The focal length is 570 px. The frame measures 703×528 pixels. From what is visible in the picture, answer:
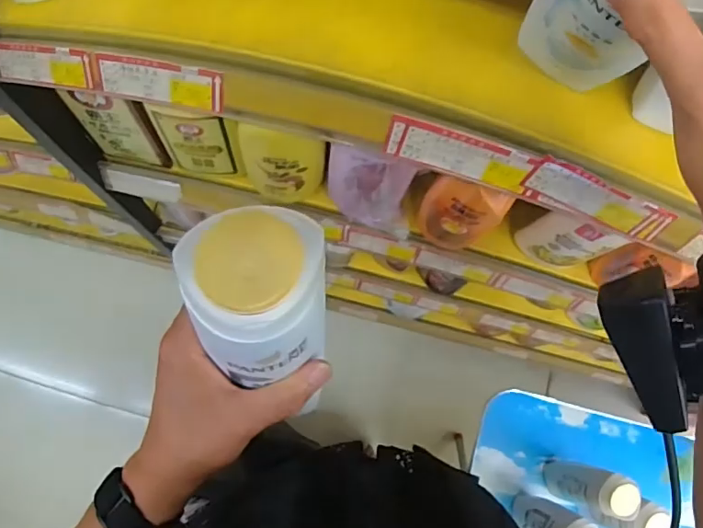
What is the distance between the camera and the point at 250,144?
0.46m

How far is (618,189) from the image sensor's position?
1.083ft

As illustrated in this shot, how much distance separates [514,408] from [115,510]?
0.66m

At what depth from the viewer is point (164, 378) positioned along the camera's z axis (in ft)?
0.96

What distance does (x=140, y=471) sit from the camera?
0.951 ft

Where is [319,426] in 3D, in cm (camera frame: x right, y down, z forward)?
(-8.1, 37.6, 129.5)

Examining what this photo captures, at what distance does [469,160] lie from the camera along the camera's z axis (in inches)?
13.68

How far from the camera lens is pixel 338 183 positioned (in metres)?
0.51

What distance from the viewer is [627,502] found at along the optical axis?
1.943 feet

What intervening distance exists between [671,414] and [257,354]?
184mm

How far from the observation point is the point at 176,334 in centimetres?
29.1

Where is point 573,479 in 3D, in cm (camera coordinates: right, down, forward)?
(29.6, 29.1, 68.3)

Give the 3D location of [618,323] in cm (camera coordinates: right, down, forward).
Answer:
(10.8, 2.2, 21.1)

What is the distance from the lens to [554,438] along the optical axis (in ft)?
2.64

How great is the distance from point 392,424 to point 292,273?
1101 millimetres
